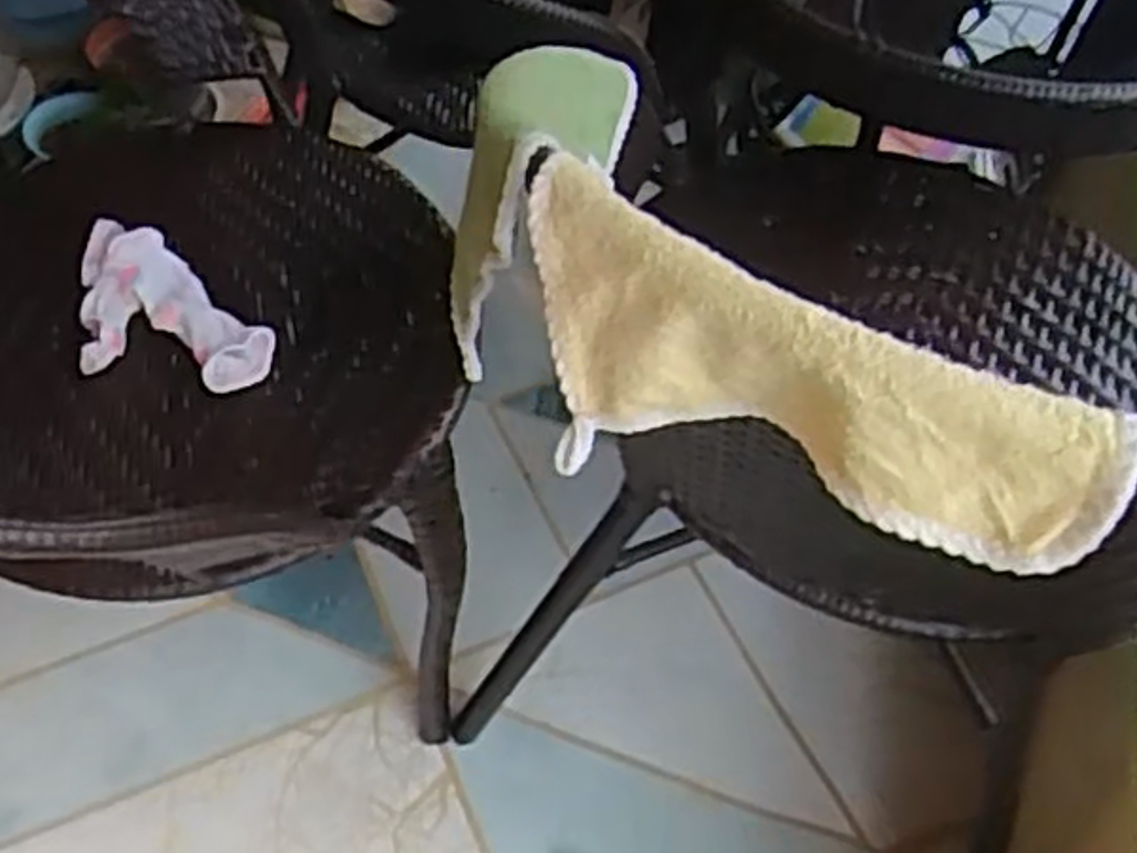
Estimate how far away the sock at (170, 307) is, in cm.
90.2
